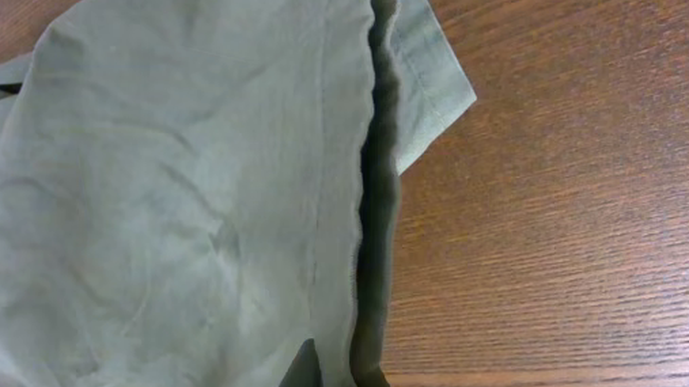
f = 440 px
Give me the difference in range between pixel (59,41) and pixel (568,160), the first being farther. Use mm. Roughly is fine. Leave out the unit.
95
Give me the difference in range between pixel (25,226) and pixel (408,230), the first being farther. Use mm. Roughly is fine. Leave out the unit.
107
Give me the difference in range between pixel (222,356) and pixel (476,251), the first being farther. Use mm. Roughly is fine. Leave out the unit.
59
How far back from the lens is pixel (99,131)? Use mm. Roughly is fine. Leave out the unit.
281
